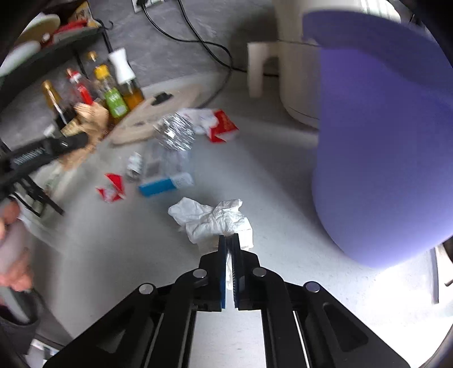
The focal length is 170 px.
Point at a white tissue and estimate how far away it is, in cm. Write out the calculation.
Position in the image: (203, 222)
Endpoints: (181, 227), (248, 220)
Apparent span = √((248 − 181)² + (227 − 220)²) = 67 px
Physical span ≈ 5.4 cm
Distance = focal length × physical span ÷ apparent span = 170 × 5.4 ÷ 67 = 13.7 cm
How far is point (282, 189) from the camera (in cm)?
18.0
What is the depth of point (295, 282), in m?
0.123
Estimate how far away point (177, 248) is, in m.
0.159
